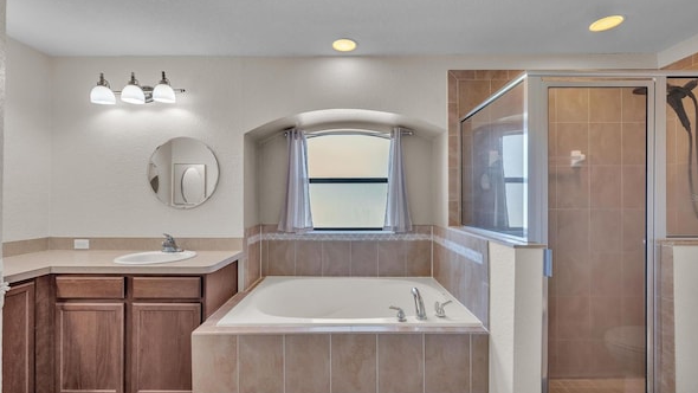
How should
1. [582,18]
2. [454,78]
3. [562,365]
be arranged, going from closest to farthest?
1. [562,365]
2. [582,18]
3. [454,78]

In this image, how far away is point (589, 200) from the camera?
181cm

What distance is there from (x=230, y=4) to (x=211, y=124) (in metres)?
1.05

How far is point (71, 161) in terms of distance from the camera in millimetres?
2911

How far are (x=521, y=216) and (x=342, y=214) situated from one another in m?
1.92

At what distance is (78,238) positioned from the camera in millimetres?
2893

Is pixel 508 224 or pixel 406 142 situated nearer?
pixel 508 224

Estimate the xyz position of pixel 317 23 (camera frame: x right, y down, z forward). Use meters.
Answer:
(-0.20, -1.09, 2.30)

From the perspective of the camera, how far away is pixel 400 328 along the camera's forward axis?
2.02 m

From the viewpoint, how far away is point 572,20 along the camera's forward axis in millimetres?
2260

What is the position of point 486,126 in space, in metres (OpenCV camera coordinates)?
(0.89, -0.46, 2.35)

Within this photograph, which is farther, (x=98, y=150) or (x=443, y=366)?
(x=98, y=150)

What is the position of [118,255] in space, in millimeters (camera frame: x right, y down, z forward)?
(-1717, 438, 2725)

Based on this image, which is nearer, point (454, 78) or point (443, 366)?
point (443, 366)

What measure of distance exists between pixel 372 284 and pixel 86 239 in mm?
2325

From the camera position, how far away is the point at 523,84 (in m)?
1.83

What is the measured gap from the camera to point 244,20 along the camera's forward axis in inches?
89.6

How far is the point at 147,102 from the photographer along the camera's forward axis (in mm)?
2845

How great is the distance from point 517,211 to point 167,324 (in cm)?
214

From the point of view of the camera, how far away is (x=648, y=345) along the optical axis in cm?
181

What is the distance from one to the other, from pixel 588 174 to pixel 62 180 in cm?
365

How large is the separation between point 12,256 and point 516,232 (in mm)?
3347

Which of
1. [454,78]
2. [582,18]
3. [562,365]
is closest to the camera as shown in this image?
[562,365]
